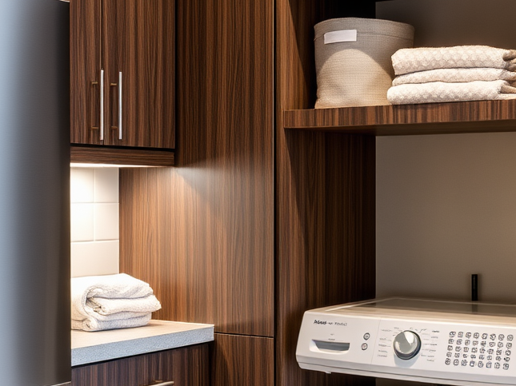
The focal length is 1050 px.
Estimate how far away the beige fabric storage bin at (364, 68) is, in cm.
277.7
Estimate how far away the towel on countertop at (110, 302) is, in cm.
282.2
